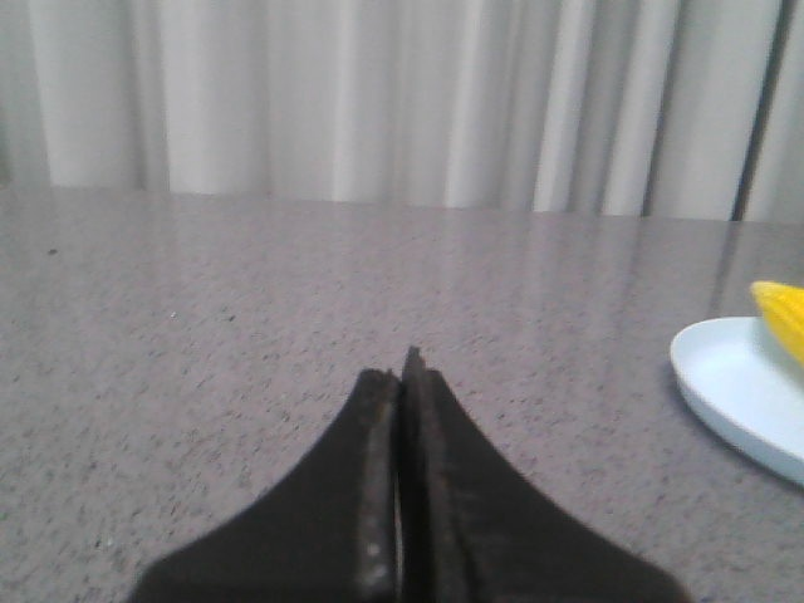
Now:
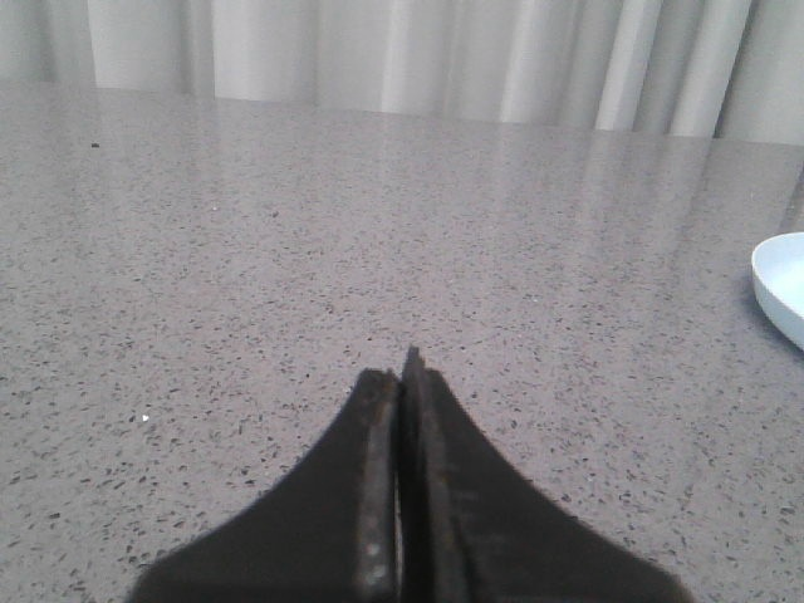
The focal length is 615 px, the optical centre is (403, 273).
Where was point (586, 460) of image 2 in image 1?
hidden
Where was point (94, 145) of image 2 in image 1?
[52, 251]
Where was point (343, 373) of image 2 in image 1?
hidden
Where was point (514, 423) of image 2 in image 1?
hidden
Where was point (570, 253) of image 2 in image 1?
[512, 344]
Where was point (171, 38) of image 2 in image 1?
[127, 137]
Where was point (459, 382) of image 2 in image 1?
hidden
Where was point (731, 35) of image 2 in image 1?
[649, 125]
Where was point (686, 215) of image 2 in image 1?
[616, 299]
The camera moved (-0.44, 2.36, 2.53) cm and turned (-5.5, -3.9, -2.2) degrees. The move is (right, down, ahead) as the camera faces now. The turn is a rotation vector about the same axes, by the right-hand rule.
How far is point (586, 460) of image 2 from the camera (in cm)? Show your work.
Same point in image 1: hidden, so can't triangulate
Depth by eye ≈ 21.3 cm
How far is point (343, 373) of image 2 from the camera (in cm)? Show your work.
Same point in image 1: hidden, so can't triangulate
Depth by eye ≈ 24.6 cm
